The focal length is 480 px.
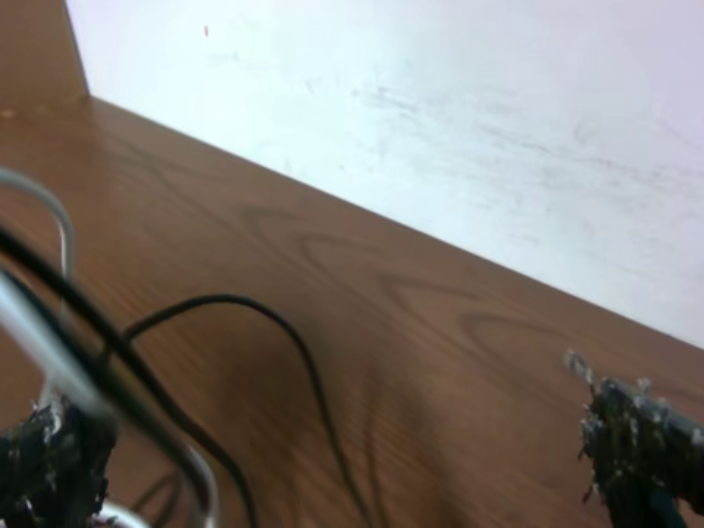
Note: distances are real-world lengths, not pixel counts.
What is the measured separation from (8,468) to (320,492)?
281 millimetres

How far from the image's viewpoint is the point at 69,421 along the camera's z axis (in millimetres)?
81

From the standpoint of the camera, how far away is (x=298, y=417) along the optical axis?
1.184ft

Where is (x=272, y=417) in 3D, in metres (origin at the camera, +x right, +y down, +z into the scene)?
(-0.061, 0.116, 0.360)

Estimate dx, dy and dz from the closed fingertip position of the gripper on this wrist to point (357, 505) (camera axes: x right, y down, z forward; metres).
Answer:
(0.006, 0.124, 0.217)

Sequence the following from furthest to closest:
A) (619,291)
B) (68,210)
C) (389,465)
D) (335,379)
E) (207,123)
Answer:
(207,123), (68,210), (619,291), (335,379), (389,465)

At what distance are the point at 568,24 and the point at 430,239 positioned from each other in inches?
9.95

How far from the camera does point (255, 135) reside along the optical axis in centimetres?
65.2

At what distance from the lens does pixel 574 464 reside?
1.127 feet

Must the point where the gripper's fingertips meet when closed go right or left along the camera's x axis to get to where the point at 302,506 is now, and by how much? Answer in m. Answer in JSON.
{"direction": "left", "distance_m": 0.029}

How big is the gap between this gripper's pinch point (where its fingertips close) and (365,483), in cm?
25.6

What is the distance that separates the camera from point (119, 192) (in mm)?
607

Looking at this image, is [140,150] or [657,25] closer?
[657,25]

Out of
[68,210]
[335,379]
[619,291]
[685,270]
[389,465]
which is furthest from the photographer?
[68,210]

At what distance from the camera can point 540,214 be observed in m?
0.472

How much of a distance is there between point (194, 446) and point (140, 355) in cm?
9.7

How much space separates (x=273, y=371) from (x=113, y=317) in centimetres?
16.5

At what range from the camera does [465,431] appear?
35.9cm

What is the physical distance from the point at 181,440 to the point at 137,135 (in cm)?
57.6

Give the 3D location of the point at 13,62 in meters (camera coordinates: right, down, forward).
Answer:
(-0.570, -0.340, 0.776)

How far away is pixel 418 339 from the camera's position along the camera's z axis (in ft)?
1.416

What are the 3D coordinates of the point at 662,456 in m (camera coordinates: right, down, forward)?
(0.048, 0.030, 0.074)

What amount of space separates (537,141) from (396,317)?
20.8 centimetres

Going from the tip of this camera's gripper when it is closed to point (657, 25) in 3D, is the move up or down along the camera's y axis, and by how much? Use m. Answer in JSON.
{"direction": "up", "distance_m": 0.211}

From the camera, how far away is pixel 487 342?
433mm

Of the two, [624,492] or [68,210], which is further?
[68,210]

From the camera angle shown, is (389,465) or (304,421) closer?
(389,465)
